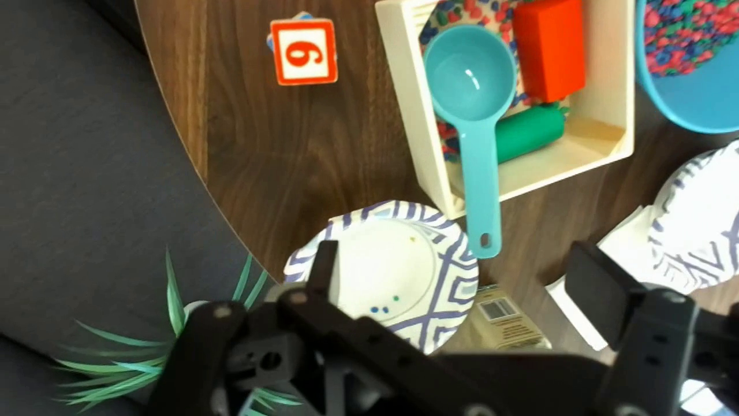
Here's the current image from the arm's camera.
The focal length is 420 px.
Out of the surface at (15, 77) and the surface at (473, 58), which is closer in?
The surface at (473, 58).
Out of the surface at (702, 45) and the surface at (208, 85), which is closer in?
The surface at (208, 85).
Out of the surface at (76, 275) and the surface at (390, 287), which is closer in?
The surface at (390, 287).
So how far away from us is the surface at (676, 121) in this picture?
About 10.7 inches.
